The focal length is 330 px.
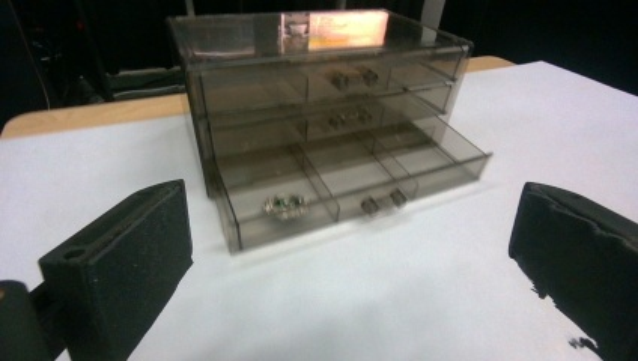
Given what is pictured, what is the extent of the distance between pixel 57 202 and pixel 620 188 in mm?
489

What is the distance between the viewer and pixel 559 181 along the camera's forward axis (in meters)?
0.308

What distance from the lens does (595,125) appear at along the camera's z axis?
40.2 centimetres

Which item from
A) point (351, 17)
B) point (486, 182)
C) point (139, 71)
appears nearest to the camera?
point (486, 182)

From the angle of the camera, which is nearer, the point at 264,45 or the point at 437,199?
the point at 264,45

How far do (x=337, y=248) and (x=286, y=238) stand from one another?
0.122ft

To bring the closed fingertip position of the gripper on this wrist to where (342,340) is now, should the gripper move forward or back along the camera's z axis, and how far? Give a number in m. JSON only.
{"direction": "forward", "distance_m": 0.067}

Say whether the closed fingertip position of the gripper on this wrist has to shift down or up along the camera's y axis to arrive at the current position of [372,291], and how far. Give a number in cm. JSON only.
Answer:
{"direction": "down", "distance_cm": 6.2}

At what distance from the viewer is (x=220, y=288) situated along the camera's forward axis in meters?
0.201

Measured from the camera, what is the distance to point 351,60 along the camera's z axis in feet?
0.775

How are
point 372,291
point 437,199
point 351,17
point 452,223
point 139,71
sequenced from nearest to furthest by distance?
point 372,291
point 452,223
point 437,199
point 351,17
point 139,71

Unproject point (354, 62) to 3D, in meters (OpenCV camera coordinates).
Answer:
(0.026, -0.087, 0.238)

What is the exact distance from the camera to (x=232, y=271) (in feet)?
0.691

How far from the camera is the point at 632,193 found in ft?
0.988

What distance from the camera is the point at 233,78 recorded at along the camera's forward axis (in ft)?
0.684

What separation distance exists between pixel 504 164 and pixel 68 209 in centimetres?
38.4

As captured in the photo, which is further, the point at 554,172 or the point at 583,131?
the point at 583,131

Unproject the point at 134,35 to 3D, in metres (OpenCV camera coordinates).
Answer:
(-0.860, -0.679, 1.511)

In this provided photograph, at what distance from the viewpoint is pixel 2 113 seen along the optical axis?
1053mm

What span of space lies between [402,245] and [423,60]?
14.9 cm

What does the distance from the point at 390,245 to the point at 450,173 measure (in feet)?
0.279

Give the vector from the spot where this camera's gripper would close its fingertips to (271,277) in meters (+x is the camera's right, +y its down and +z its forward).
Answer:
(-0.040, 0.055, 0.096)

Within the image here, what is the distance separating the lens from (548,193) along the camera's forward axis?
0.077 meters

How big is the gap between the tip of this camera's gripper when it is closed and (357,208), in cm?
13.2

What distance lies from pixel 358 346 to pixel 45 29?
5.340 feet

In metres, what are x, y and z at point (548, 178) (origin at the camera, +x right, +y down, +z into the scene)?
(0.220, -0.003, 0.311)

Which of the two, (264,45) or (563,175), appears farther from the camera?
(563,175)
